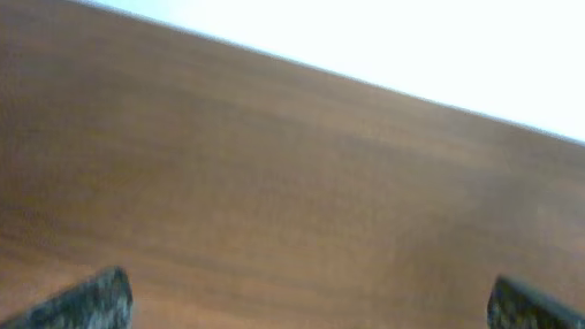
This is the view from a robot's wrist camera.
### What's the camera's distance to the point at (332, 304) (centimetres)?
It's roughly 35.4 cm from the lens.

### Where along the depth axis is the point at (515, 48), counting from the camera (centimetres)?
It's about 53.9 cm away.

### distance camera the point at (113, 71)
Use centimetres.
Looks like 51.9 cm.

### How far from the camera would you say the point at (433, 148) is (centimetres)?
It's about 53.0 cm away.

### Please compute the straight-line distance between the point at (494, 56) and the point at (113, 71). Use centimetres.
I get 55.7 cm.

### What's the spatial distance between the point at (515, 48) and the point at (433, 148) (centimetres)?
I'd say 20.3 cm.

### what depth is the point at (74, 14) at
Use centimetres.
Looks like 59.3 cm.

### Not the pixel distance, the real one: how far is the point at (332, 304) from the point at (74, 14) (centimetres)?
Close to 57.4 cm.

